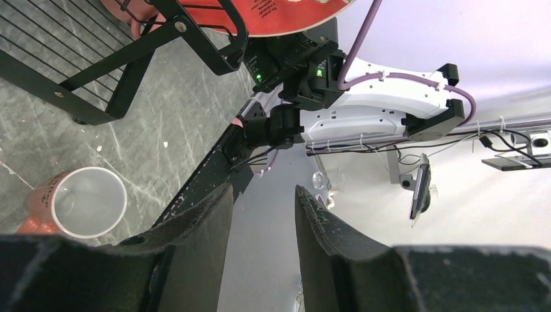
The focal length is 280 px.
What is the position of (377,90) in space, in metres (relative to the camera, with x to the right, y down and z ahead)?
(0.144, -0.094, 0.393)

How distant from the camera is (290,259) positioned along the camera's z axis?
78.5 cm

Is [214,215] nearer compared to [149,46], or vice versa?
[214,215]

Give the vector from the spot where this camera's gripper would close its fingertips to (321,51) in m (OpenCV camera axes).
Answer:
(0.060, -0.138, 0.168)

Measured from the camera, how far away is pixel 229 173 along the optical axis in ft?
1.927

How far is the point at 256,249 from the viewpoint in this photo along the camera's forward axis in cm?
64.6

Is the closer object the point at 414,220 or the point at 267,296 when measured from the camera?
the point at 267,296

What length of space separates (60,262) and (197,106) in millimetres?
522

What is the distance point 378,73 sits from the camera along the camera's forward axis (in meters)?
0.392

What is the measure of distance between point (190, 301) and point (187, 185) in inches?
17.22

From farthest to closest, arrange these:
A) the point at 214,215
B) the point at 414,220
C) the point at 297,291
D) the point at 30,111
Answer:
1. the point at 297,291
2. the point at 414,220
3. the point at 30,111
4. the point at 214,215

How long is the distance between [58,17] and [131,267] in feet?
1.386

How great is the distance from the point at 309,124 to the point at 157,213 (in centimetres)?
31.4

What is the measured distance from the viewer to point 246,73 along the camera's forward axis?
68.9 centimetres

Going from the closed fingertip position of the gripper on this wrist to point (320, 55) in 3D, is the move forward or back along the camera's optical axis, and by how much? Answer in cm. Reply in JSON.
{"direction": "forward", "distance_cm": 17.4}

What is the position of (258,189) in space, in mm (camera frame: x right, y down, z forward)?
(-40, 76, 675)

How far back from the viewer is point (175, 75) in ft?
1.605

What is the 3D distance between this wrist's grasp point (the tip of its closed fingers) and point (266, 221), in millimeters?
561

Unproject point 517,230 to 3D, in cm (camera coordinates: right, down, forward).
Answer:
(103.0, 30.8, 117.6)

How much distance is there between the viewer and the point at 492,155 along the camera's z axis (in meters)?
0.665

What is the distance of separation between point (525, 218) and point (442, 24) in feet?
3.154

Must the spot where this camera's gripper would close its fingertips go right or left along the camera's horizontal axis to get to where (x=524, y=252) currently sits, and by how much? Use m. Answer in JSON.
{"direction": "right", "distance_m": 0.036}

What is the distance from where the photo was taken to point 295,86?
365 millimetres

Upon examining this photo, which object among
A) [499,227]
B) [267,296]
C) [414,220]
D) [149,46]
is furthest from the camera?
[499,227]

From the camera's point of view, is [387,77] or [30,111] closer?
[30,111]

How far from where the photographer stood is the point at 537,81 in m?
0.705

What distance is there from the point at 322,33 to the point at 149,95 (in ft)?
0.941
